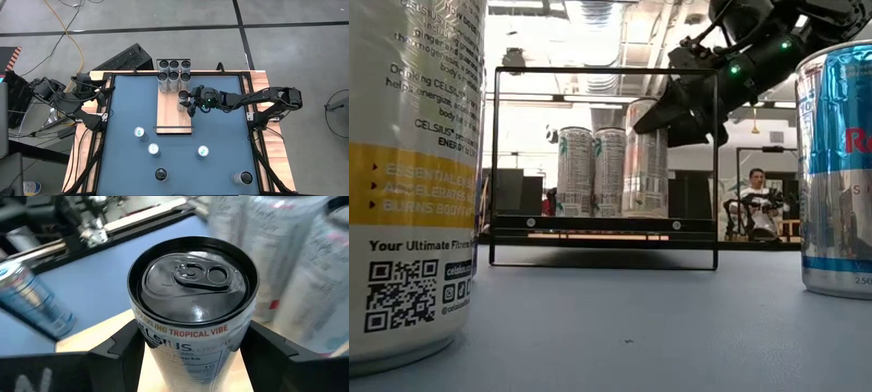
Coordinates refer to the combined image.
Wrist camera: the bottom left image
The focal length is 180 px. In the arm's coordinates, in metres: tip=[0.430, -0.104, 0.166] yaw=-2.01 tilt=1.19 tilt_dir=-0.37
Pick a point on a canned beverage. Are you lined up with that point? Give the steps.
Canned beverage: pixel (194, 313)
Spot straight below the gripper: (192, 325)
Offset right in the picture ~ 0.003 m
Offset up in the picture ~ -0.026 m (measured parallel to the ground, though from here the point appears above the landing spot)
Picture right, in the arm's axes = (cos(yaw), sin(yaw)) = (cos(-2.01), sin(-2.01)) = (-0.425, -0.905)
Picture up, in the arm's axes = (-sin(yaw), cos(yaw)) = (0.905, -0.425)
Move = offset right * picture right + offset up * picture up = 0.003 * (-0.425, -0.905) + (-0.026) * (0.905, -0.425) = (-0.025, 0.008) m
Goal = tip + move = (0.430, -0.104) + (-0.025, 0.008) = (0.405, -0.096) m
Length of the move = sqrt((-0.025)**2 + 0.008**2) = 0.026 m
Lined up (within 0.02 m)? 0.026 >= 0.02, so no
